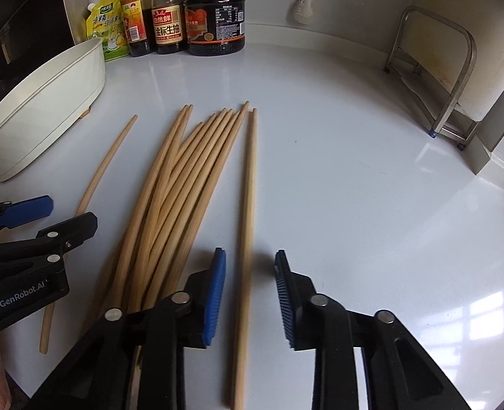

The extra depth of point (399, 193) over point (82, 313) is 0.062 metres.
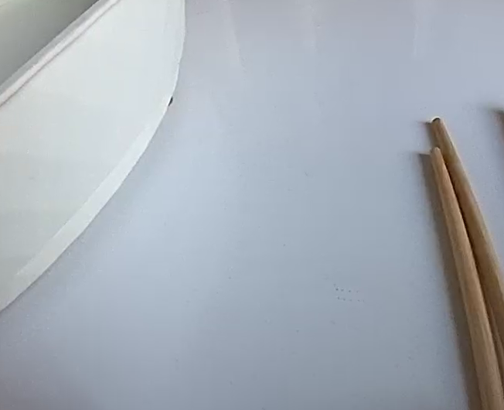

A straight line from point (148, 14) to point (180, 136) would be 0.065 metres long.
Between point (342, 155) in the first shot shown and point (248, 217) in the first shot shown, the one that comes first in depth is point (248, 217) in the first shot shown.
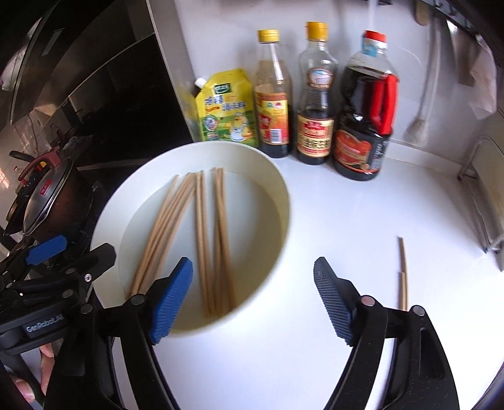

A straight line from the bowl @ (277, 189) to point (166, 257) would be 0.180 metres long.
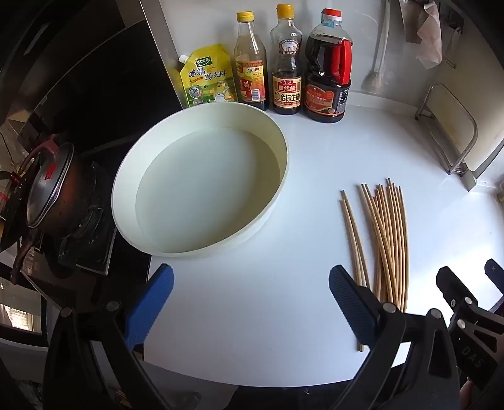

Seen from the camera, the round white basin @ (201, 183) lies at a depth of 0.309 metres.
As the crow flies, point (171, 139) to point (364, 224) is 0.396 metres.
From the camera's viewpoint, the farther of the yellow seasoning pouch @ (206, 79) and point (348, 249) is the yellow seasoning pouch @ (206, 79).
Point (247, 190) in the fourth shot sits 0.293 metres from the camera.
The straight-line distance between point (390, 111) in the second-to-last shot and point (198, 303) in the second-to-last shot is 0.359 metres.
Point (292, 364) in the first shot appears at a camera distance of 0.097 metres.
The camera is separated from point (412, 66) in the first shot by 0.300 metres.
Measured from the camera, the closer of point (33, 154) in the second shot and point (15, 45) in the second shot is point (33, 154) in the second shot.
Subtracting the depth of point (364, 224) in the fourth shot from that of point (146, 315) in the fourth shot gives -0.200 metres.
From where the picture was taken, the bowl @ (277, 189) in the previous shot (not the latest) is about 0.252 metres away.
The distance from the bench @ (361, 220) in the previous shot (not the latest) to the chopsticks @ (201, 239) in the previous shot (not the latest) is 0.239 metres.
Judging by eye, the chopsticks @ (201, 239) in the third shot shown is 0.252 metres from the camera.
